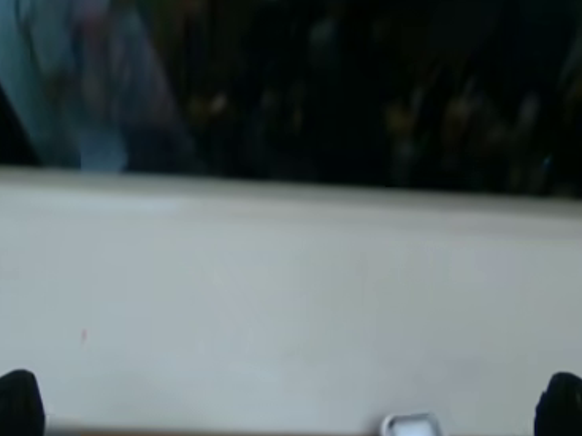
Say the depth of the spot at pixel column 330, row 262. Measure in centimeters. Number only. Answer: 66.6
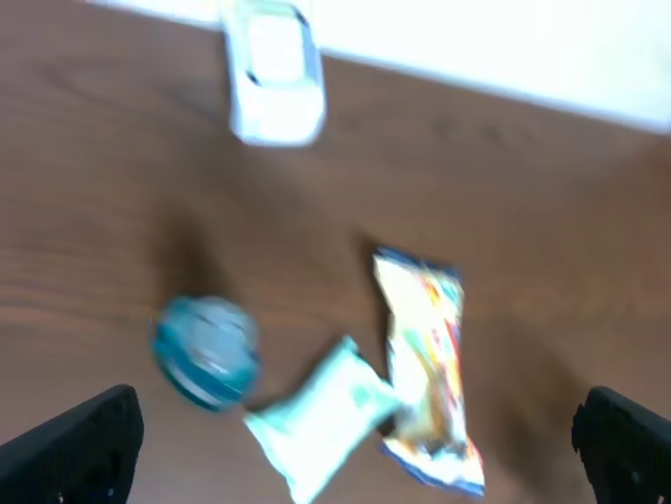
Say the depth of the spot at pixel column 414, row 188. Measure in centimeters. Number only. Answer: 55.2
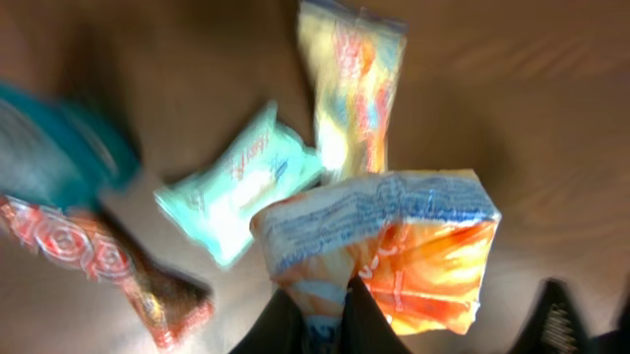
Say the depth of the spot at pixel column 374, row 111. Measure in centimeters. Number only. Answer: 24.9
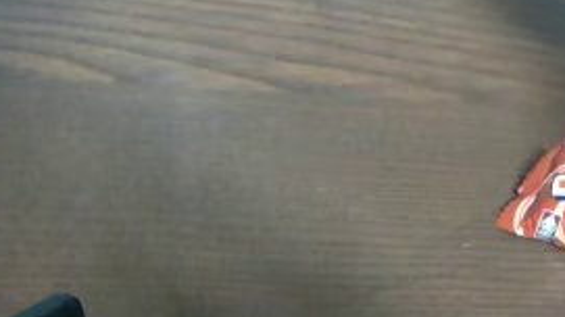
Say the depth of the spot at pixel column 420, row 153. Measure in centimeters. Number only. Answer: 30.6
